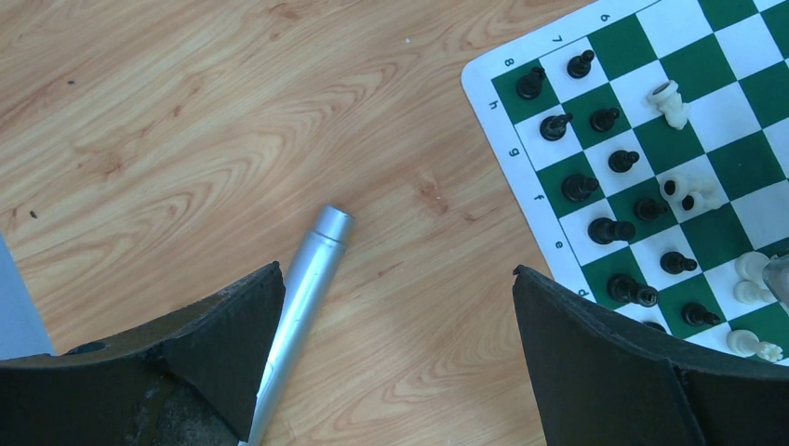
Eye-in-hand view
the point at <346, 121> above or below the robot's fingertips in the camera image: above
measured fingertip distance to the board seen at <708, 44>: 29.0 cm
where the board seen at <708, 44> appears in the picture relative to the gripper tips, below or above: above
